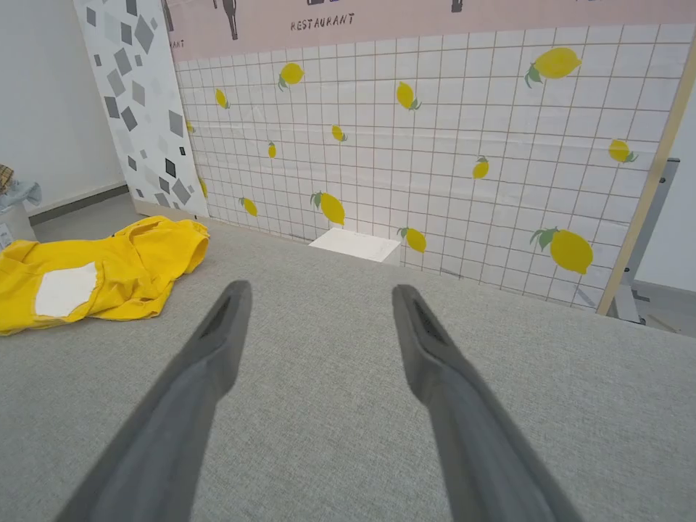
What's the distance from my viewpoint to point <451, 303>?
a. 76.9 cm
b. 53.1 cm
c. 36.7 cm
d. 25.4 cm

c.

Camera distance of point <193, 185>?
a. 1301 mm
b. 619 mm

a.

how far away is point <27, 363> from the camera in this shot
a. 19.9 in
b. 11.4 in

b.

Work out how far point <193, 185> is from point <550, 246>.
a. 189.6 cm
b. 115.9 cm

b.

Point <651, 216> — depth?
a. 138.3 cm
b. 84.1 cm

b.

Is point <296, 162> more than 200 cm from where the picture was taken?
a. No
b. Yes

a.

